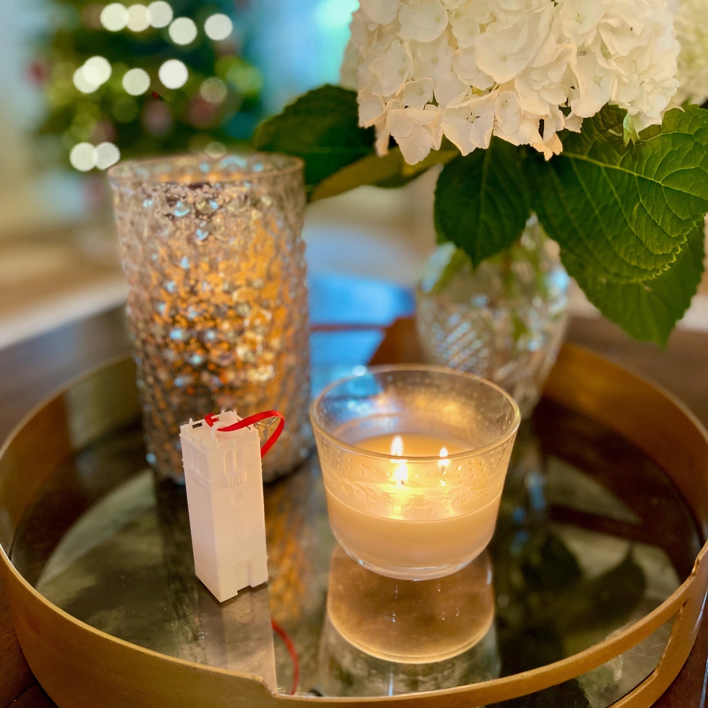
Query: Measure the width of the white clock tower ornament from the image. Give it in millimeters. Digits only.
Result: 33
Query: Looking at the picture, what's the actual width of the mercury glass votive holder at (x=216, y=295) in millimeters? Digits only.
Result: 93
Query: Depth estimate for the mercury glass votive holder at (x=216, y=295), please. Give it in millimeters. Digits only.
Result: 569
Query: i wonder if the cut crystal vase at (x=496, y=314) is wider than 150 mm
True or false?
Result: False.
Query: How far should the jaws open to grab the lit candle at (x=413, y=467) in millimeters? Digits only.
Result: 97
